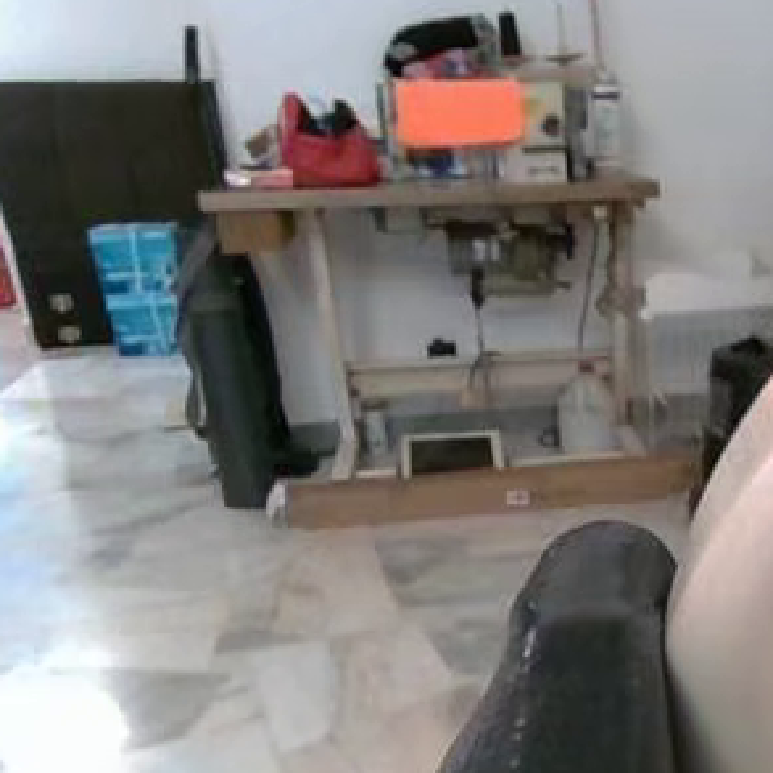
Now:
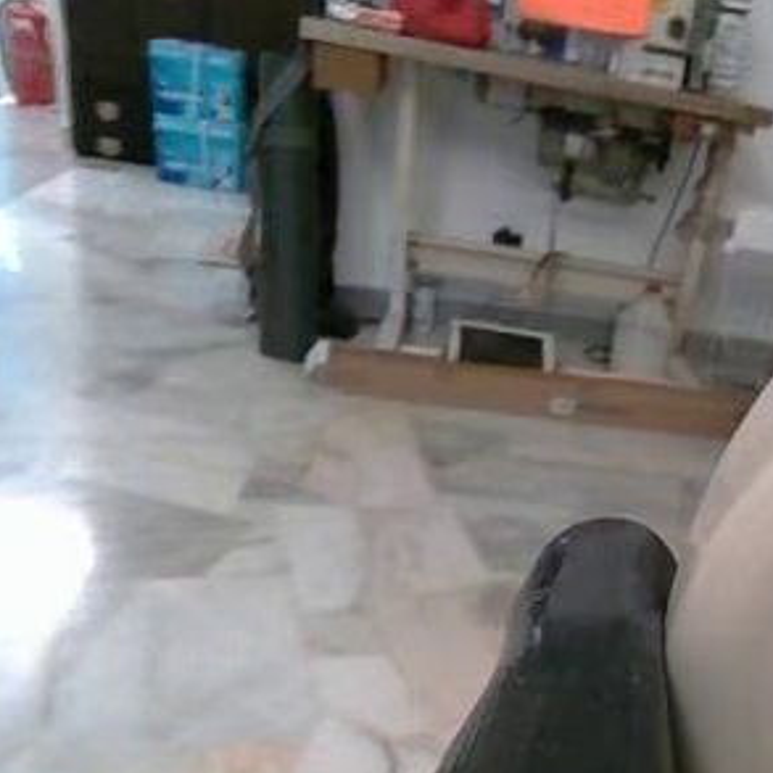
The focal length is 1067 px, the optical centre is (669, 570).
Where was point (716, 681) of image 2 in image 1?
moved
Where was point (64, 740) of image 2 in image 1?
out of view
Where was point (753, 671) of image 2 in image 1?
moved
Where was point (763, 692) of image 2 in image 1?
moved
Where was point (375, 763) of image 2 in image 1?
out of view
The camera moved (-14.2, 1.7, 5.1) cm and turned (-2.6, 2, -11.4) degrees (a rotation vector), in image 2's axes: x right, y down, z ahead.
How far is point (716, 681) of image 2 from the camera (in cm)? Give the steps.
In image 1: it moved, so can't triangulate
Estimated depth ≈ 7.1 cm
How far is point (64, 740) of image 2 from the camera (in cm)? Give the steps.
In image 1: out of view, so can't triangulate
Estimated depth ≈ 115.1 cm
